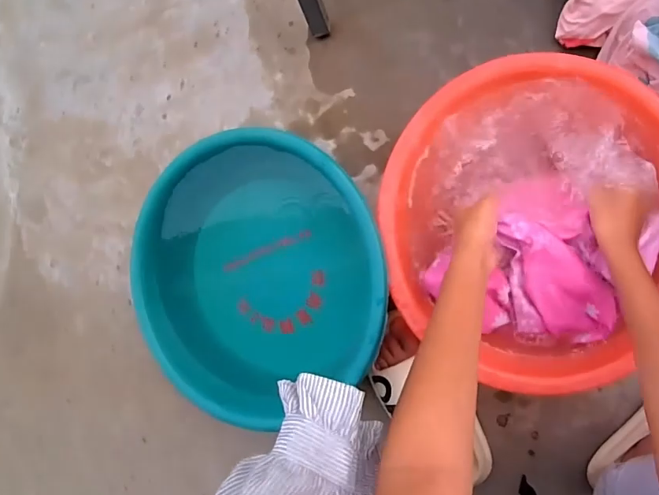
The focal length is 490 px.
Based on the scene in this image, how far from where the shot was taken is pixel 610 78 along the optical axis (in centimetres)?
42.1

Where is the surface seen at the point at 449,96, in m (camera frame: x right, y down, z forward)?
(0.120, -0.160, 0.484)

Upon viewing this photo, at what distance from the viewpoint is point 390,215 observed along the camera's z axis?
0.51m

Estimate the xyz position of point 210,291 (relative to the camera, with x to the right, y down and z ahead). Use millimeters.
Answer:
(-169, 59, 667)

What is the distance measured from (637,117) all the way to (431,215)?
0.25 metres

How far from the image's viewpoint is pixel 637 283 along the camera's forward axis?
13.89 inches

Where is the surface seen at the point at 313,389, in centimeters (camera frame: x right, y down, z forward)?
(-1.5, 10.3, 34.9)

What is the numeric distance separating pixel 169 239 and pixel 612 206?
0.56 metres

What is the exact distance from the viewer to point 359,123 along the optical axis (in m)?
0.64

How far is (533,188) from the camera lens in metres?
0.48

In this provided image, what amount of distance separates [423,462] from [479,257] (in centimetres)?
21.3

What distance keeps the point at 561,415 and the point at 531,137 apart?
1.229 ft

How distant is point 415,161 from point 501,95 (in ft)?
0.40

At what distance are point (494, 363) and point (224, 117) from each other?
1.704 ft

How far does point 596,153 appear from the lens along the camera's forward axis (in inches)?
17.45

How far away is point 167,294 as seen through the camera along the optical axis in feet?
2.16

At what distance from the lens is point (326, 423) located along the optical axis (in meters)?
0.33

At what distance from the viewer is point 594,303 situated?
0.45 meters
